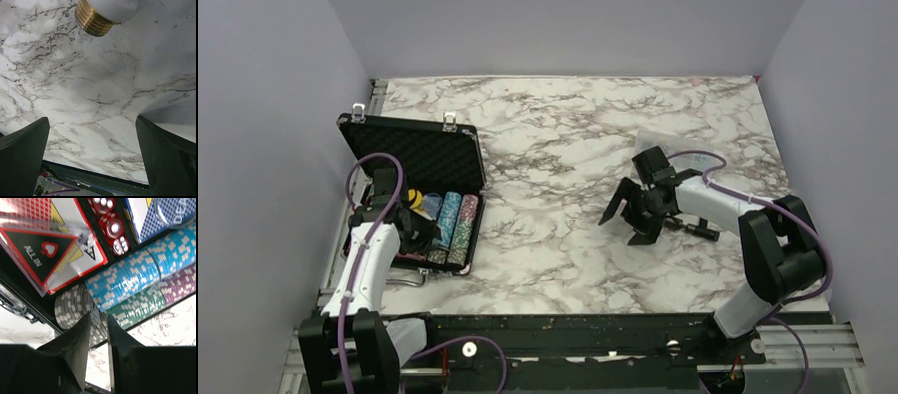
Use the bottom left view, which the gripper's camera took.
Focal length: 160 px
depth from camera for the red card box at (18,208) 10.6 cm
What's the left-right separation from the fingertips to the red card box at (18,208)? left 5.2 cm
